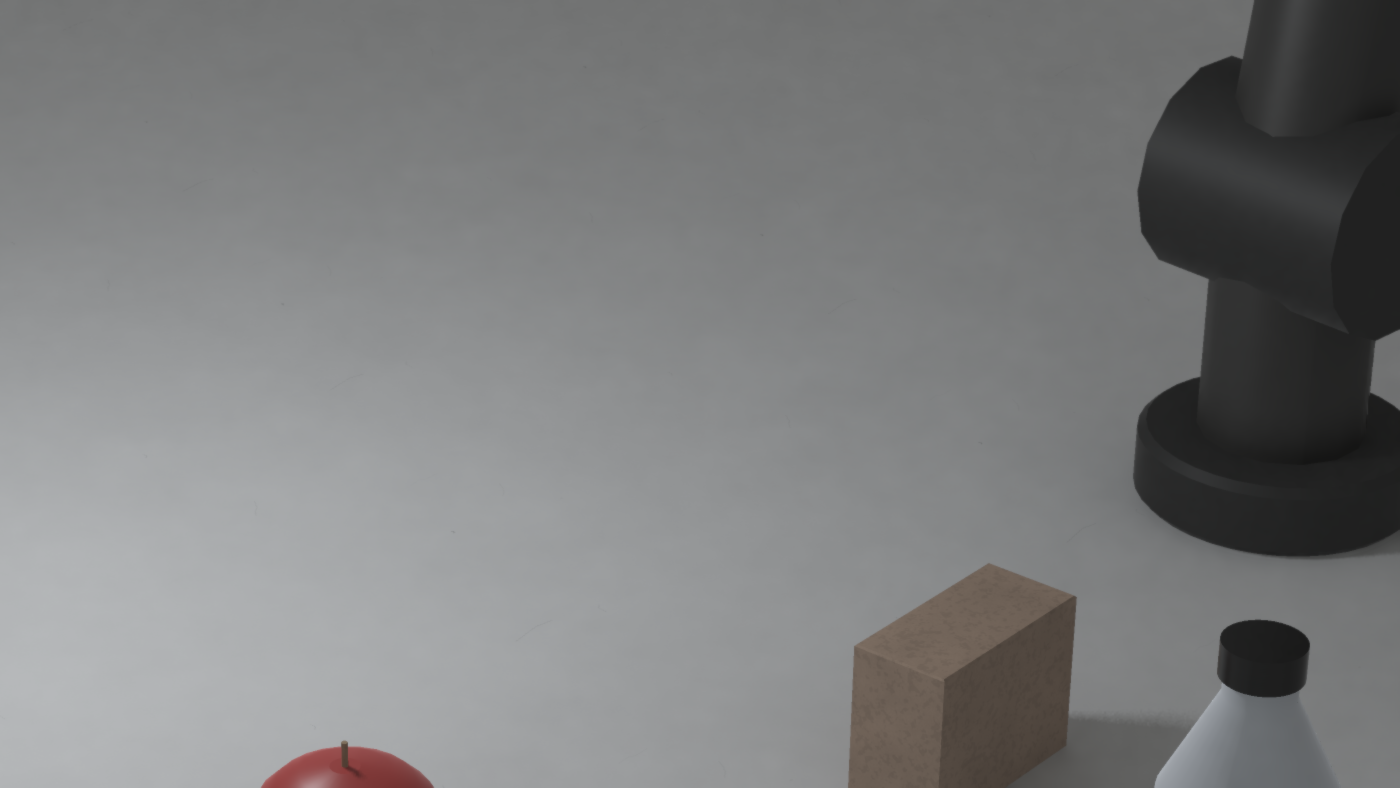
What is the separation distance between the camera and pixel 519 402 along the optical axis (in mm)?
1907

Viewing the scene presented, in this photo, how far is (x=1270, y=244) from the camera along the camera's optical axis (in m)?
1.724

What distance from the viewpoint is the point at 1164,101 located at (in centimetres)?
229.3

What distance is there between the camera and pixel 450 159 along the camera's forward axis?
218.8 centimetres

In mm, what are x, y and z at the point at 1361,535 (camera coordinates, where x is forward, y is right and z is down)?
(1778, 302, 65)

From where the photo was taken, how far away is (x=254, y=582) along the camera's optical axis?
173.5 cm

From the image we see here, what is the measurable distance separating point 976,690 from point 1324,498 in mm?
286

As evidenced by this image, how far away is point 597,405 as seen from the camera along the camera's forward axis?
1906 millimetres

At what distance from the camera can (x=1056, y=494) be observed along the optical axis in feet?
6.003

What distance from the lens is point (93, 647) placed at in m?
1.679

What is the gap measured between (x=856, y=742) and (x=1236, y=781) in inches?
11.43

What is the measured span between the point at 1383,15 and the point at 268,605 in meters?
0.554

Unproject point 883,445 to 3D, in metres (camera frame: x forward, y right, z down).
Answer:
(1.873, 0.088, 0.025)

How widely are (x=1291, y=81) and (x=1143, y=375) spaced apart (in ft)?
0.878

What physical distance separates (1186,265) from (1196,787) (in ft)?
1.697

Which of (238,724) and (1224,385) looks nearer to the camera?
(238,724)

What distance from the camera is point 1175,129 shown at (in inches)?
69.27

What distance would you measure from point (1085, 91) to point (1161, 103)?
0.047 metres

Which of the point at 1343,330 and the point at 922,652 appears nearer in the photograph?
the point at 922,652

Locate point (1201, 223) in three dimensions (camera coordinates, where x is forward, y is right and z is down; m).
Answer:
(1.751, 0.226, -0.077)
